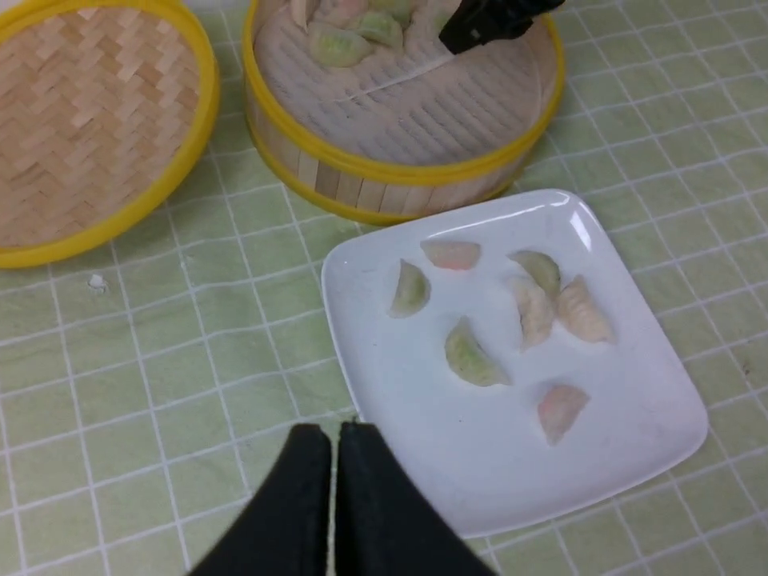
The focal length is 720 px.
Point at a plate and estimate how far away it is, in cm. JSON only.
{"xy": [500, 482], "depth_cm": 49.3}
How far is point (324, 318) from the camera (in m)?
0.54
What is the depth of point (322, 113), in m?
0.59
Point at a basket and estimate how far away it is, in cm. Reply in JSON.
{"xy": [383, 190], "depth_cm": 54.5}
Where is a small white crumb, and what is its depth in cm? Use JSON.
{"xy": [98, 285], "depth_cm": 53.9}
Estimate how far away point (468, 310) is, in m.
0.55
